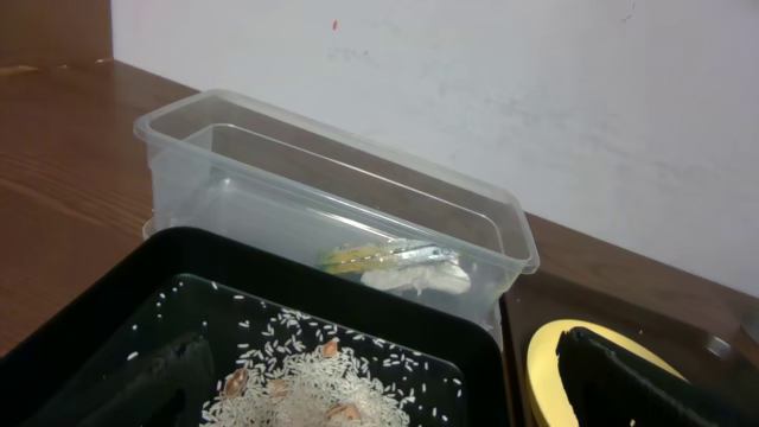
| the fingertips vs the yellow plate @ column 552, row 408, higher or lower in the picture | Higher. |
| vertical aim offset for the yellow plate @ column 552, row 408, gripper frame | Down: 19.5cm. |
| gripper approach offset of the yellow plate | 13.1cm. |
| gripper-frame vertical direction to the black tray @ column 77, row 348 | Down. |
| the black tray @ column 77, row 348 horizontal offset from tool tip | Left: 17.1cm. |
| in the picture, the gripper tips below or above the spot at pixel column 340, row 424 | Above. |
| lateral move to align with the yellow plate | Right: 13.3cm. |
